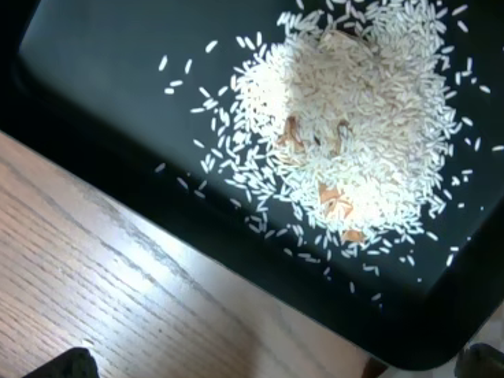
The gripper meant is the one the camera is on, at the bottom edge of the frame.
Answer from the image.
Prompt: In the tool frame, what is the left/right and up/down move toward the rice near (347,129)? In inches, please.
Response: Go 1.4 inches right and 0.5 inches up.

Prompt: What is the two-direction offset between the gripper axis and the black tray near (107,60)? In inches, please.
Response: That's 3.2 inches left and 1.7 inches up.

